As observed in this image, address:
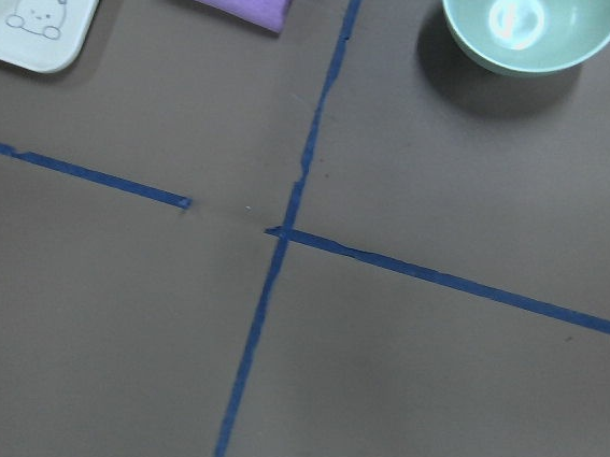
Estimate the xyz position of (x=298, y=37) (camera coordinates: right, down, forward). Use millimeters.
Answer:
(-6, -170, 440)

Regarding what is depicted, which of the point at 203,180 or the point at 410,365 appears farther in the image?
the point at 203,180

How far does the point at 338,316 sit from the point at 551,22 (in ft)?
0.98

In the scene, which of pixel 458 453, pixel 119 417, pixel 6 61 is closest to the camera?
pixel 458 453

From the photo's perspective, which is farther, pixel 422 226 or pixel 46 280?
pixel 46 280

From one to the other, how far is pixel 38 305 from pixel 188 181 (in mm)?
178

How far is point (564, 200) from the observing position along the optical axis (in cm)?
39.9

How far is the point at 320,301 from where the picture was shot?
420 millimetres

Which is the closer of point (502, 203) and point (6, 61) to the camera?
point (502, 203)

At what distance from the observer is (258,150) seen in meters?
0.44

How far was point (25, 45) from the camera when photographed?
1.556 ft

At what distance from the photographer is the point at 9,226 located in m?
0.47

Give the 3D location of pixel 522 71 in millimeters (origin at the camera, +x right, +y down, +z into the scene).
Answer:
(159, -115, 358)

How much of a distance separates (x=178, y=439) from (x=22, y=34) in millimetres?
402

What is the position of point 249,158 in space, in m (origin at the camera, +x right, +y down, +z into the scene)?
(-0.049, -0.062, 0.438)

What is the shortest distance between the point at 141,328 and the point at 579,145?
40.0 cm

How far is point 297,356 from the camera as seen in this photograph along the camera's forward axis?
419mm

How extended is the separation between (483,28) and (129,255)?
36.1 cm

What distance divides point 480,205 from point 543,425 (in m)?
0.18

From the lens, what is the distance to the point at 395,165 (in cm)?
42.0

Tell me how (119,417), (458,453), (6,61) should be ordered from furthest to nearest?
(6,61), (119,417), (458,453)

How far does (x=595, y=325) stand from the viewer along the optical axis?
389 mm

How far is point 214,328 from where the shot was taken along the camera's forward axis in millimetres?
431
